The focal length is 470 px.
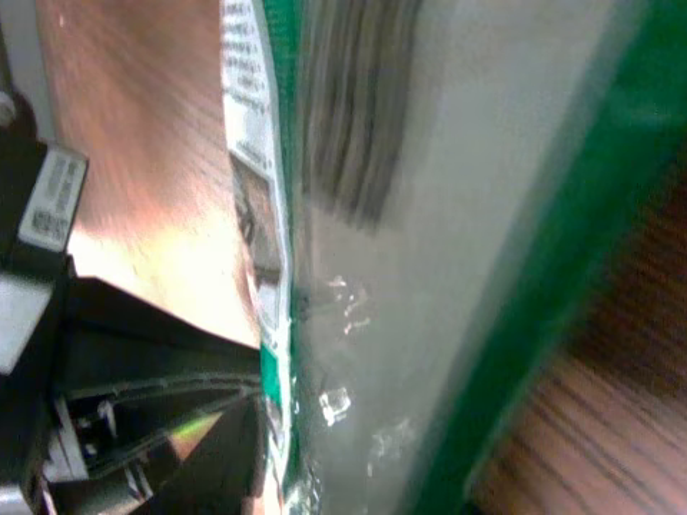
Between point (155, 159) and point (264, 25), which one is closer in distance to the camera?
point (264, 25)

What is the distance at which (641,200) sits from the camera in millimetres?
72

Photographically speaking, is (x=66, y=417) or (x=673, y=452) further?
(x=66, y=417)

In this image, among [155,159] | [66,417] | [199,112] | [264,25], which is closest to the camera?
[264,25]

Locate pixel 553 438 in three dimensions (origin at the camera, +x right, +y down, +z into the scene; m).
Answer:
(0.042, 0.037, 0.098)

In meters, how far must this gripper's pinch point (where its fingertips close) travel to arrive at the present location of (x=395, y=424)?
0.03

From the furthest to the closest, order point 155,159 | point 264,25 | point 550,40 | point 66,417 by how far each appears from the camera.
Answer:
point 155,159 → point 66,417 → point 264,25 → point 550,40

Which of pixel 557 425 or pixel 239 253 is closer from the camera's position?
pixel 557 425

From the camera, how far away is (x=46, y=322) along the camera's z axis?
5.36 inches

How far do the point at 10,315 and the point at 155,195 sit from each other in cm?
17.0

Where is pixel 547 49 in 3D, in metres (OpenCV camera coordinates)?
(0.030, -0.030, 0.070)

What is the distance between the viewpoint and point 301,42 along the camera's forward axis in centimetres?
9.7

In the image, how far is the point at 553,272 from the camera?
3.28 inches

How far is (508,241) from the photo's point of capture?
0.08 metres

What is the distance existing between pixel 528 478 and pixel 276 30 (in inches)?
4.34

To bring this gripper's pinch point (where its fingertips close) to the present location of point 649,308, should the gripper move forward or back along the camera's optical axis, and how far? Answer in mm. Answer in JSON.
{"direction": "back", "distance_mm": 17}

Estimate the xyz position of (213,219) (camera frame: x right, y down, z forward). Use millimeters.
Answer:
(-56, -16, 198)

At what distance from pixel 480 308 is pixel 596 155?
3.4cm

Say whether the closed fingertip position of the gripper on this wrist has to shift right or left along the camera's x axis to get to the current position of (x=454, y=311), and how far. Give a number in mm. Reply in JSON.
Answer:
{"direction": "right", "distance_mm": 30}

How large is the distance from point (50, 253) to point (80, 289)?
67mm

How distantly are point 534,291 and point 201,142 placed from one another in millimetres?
147

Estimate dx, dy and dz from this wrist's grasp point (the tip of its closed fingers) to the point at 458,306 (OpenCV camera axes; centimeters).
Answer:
(3.1, -2.5, 0.0)

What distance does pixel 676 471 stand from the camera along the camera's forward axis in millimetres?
81

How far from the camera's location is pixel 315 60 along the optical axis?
0.325 ft

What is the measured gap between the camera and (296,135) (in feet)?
0.35

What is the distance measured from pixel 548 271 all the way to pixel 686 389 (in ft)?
0.09

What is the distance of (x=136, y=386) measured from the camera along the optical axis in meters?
0.14
